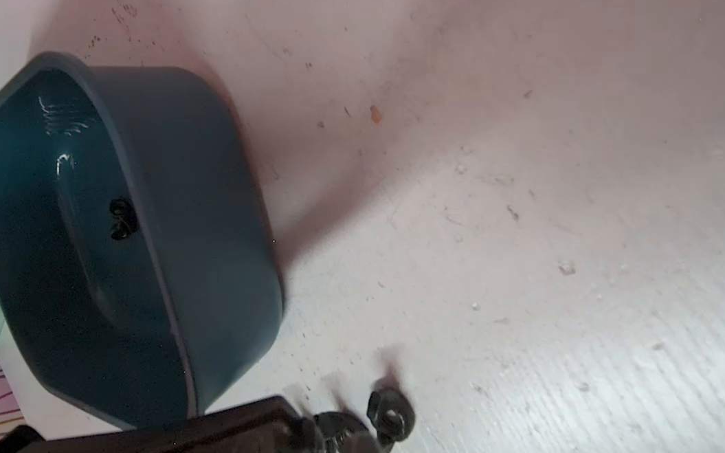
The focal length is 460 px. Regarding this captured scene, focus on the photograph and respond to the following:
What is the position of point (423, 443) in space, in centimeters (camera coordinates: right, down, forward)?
(2.5, 8.6, 20.8)

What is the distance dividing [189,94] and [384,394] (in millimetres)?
148

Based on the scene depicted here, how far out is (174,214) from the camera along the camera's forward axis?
169mm

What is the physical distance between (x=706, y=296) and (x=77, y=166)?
14.47 inches

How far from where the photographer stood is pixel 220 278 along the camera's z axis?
0.609ft

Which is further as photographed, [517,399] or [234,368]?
[234,368]

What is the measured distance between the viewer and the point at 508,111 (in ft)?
0.476

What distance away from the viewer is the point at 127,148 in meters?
0.155

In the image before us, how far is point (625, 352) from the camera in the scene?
149 mm

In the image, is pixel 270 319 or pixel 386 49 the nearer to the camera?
pixel 386 49

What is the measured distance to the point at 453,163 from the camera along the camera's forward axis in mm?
160

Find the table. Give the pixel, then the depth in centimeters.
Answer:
(679, 215), 13.0 centimeters

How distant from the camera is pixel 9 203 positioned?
12.69 inches

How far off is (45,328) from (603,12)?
0.390m

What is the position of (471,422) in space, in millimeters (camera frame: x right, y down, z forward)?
(41, 70, 190)

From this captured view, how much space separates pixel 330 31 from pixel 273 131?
51 millimetres

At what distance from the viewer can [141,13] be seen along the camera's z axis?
9.09 inches

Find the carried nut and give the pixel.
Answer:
[332,425]

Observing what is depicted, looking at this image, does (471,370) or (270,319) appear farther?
(270,319)

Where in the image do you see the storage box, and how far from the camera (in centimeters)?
(222, 246), 18.8 centimeters
